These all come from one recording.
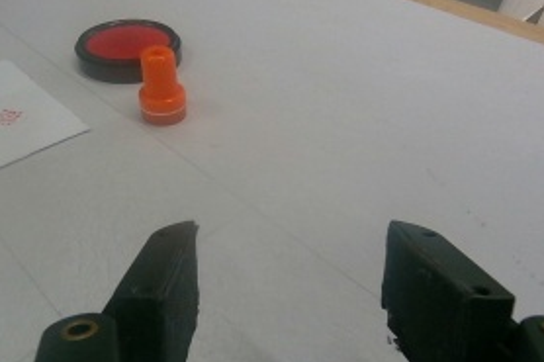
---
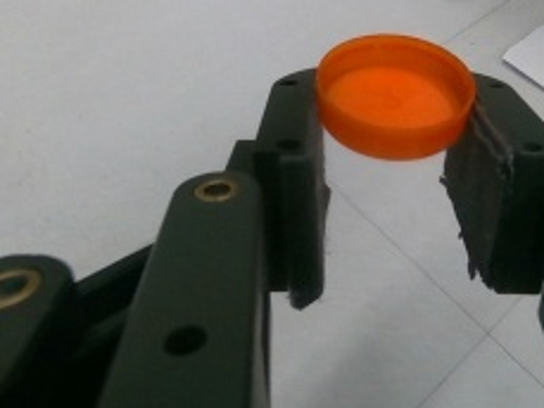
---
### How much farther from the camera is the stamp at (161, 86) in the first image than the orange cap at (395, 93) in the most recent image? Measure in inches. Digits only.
5

